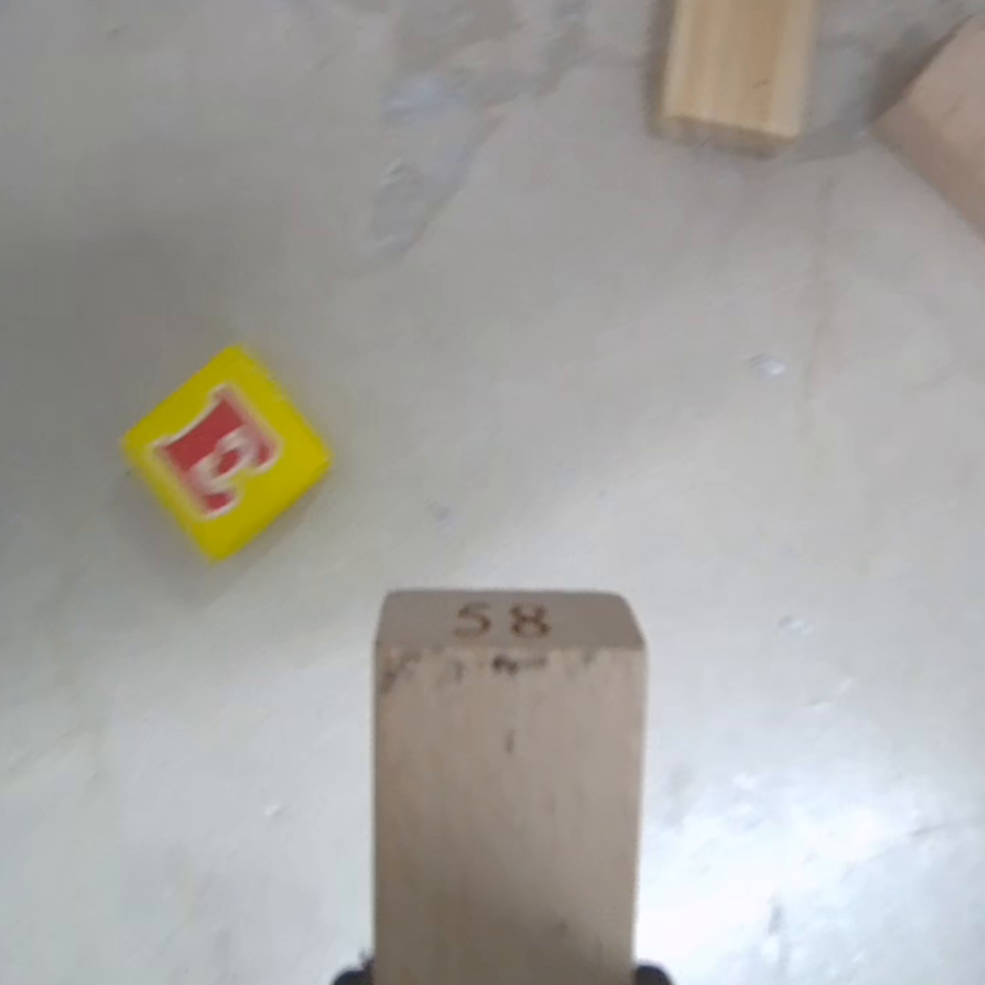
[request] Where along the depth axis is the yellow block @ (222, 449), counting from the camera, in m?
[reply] The depth is 0.173 m.
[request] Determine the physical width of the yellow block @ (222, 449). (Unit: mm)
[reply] Something like 30 mm.
